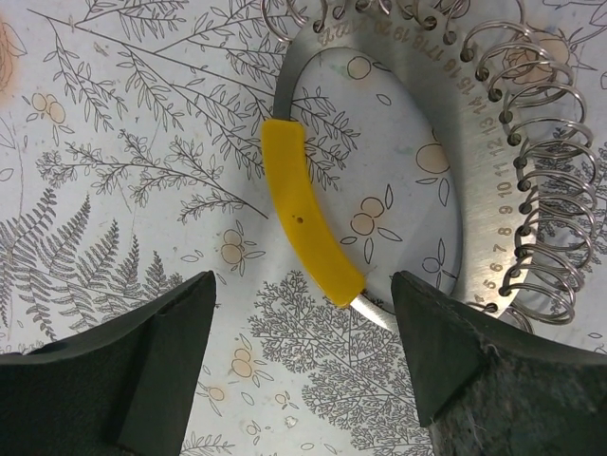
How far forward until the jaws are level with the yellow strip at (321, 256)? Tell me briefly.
Roughly 0.9 centimeters.

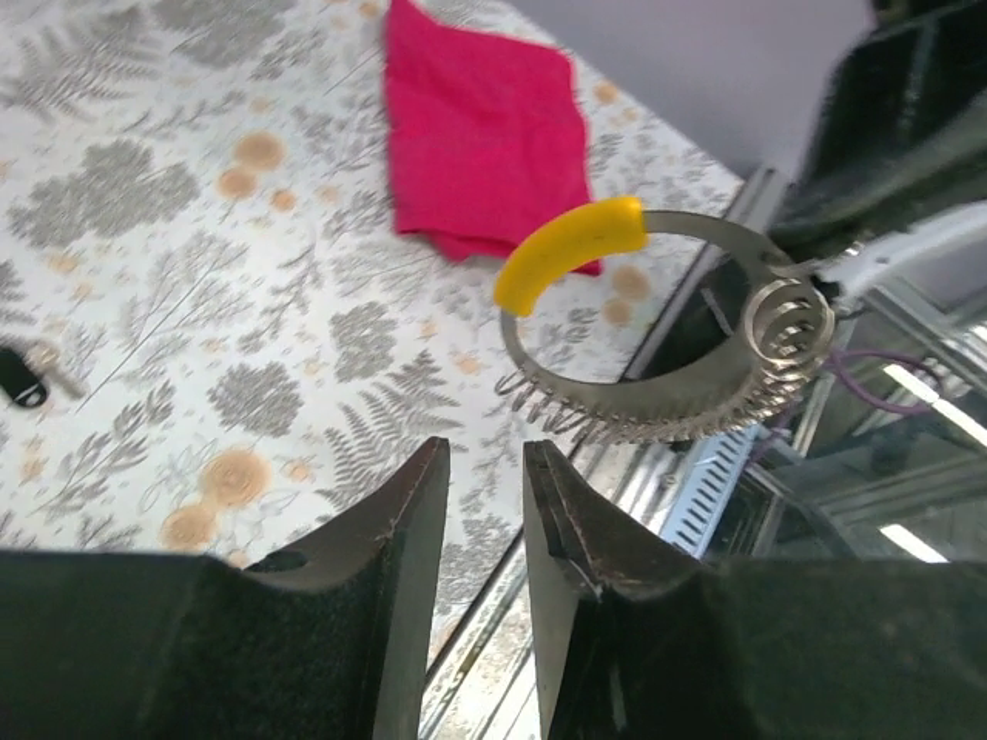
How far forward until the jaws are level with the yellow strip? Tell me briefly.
Roughly 6.7 centimeters.

